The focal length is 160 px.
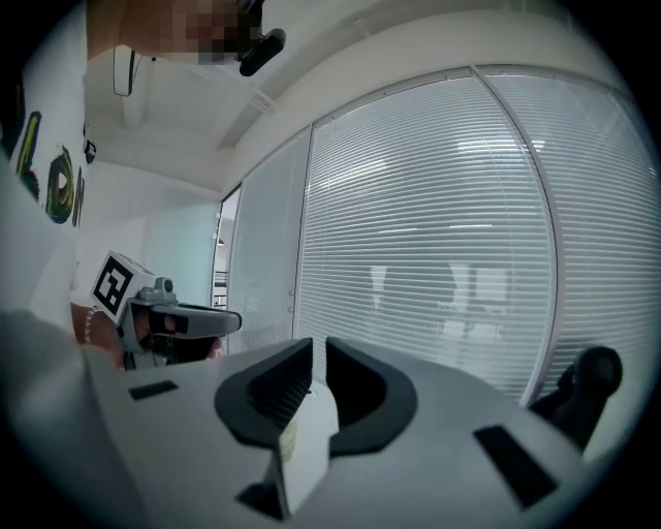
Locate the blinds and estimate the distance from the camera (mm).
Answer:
[443, 239], 457 mm

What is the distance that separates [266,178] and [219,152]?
175.2 centimetres

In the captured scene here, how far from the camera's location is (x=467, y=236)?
1.341ft

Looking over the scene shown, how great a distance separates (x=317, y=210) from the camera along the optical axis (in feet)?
2.69

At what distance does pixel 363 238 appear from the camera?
644mm

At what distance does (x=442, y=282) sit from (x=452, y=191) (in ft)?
1.07

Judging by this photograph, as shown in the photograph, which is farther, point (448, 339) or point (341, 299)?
point (341, 299)

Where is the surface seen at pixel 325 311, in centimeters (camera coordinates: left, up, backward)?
(0.9, -23.1, -71.6)

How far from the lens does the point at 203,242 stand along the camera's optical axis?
1.96 meters

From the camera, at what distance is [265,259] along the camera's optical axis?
1.06m

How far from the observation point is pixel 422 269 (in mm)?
492

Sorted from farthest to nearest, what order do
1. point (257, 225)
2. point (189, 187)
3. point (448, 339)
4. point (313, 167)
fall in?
point (189, 187)
point (257, 225)
point (313, 167)
point (448, 339)

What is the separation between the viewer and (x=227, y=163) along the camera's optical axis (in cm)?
208.5

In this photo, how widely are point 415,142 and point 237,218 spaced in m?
1.71

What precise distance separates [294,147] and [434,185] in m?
1.05

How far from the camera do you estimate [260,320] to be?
3.382ft

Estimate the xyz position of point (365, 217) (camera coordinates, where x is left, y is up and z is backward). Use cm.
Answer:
(-16.1, 19.5, -64.7)

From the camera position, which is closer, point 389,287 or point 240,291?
point 389,287
